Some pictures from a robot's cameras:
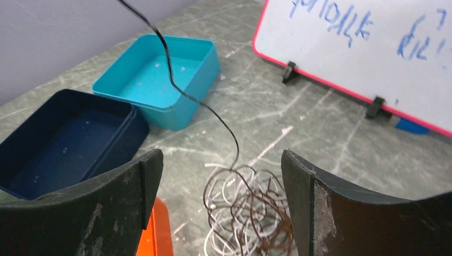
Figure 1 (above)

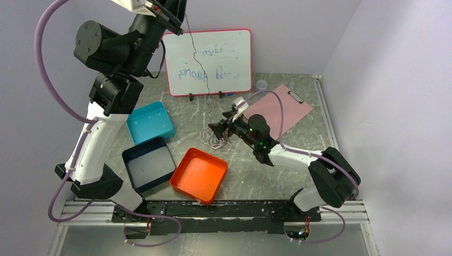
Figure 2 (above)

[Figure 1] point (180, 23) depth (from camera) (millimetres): 623
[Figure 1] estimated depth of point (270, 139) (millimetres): 366
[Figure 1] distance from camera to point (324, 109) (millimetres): 387
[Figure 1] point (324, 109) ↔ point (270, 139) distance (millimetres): 108
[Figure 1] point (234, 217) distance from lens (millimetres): 302
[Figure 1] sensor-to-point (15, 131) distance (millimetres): 371
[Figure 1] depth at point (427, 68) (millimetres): 299
